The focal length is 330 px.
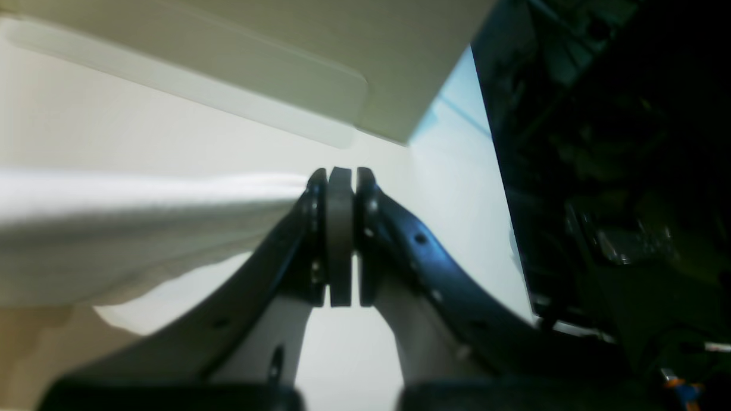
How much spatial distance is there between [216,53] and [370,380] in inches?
19.04

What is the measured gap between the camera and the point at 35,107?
1.323 feet

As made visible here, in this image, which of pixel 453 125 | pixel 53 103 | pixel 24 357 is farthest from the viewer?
pixel 453 125

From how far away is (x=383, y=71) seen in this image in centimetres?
47.8

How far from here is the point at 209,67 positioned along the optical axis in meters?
0.50

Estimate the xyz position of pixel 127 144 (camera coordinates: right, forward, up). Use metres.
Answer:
(-0.302, 0.417, 0.077)

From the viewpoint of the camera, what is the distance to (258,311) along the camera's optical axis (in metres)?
0.06

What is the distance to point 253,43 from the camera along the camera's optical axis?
45.7 cm

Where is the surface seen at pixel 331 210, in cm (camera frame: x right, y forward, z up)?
(-1.0, 9.6, -0.2)

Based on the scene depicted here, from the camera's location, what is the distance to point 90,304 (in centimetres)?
30.2

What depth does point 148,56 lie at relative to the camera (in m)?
0.49

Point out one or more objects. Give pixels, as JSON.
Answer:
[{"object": "t-shirt", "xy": [137, 231]}]

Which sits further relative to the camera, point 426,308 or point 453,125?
point 453,125

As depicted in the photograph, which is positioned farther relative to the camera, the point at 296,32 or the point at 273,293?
the point at 296,32

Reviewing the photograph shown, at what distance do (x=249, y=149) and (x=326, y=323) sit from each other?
0.27m

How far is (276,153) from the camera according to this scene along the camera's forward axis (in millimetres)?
484

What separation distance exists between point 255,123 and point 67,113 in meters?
0.23
